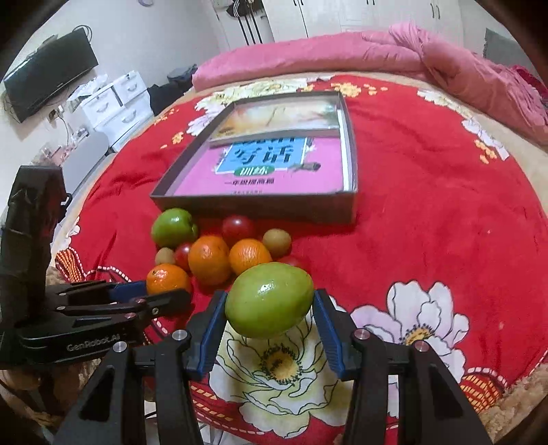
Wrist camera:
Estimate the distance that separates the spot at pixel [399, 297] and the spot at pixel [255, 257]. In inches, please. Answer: 4.4 in
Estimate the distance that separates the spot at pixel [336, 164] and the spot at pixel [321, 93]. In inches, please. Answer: 8.7 in
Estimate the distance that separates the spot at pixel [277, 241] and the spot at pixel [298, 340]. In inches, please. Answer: 3.2 in
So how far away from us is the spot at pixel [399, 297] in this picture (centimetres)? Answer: 12.5 cm
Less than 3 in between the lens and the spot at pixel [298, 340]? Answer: nope
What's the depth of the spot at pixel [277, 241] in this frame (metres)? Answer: 0.172 m
